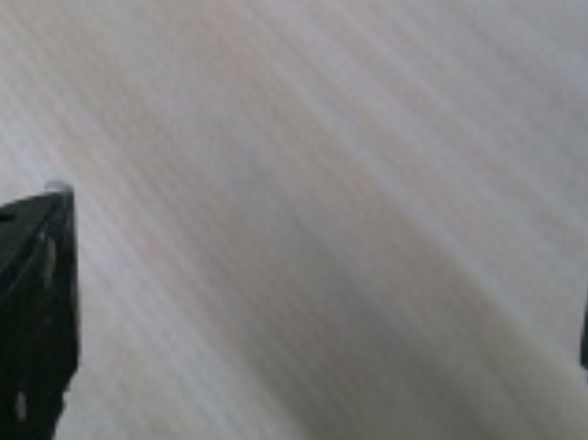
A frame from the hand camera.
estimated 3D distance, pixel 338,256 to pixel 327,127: 2.3 cm
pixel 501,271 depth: 14.0 cm
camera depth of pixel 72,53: 15.1 cm
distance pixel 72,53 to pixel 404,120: 6.4 cm
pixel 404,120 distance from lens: 14.5 cm
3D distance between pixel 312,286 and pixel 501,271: 3.2 cm
